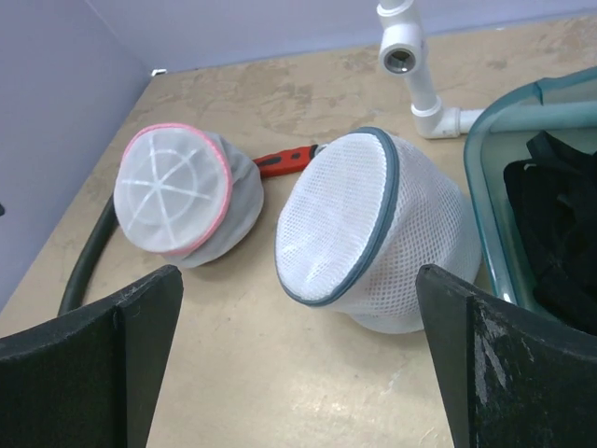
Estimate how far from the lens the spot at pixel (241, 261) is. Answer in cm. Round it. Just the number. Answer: 51
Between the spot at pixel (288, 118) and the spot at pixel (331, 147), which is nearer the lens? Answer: spot at pixel (331, 147)
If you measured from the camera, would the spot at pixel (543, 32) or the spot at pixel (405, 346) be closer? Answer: spot at pixel (405, 346)
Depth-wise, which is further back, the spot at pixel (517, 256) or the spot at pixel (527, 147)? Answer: spot at pixel (527, 147)
